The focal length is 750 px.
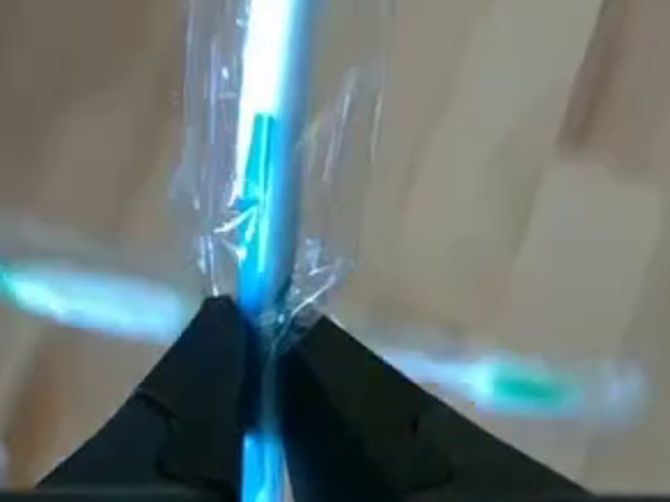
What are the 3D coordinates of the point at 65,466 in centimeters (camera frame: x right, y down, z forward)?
(-2.2, 1.8, 5.9)

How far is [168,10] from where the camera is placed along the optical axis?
0.23m

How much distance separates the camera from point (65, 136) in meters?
0.22

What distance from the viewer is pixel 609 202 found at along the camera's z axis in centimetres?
27.2

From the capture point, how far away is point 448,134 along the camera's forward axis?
258 mm

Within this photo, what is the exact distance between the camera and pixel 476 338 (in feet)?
0.84

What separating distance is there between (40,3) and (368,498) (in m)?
0.21

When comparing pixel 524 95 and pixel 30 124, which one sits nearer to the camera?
pixel 30 124

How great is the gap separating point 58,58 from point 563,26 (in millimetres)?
173

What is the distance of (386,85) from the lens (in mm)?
253

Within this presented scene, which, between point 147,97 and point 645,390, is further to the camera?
point 645,390

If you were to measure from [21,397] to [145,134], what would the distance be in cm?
9.0

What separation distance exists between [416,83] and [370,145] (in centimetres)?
2.7

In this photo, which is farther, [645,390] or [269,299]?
[645,390]

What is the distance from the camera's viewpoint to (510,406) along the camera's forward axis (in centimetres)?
25.7

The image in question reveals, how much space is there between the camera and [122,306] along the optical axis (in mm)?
220

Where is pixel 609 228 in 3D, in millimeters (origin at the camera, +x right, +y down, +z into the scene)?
(90, -8, 272)
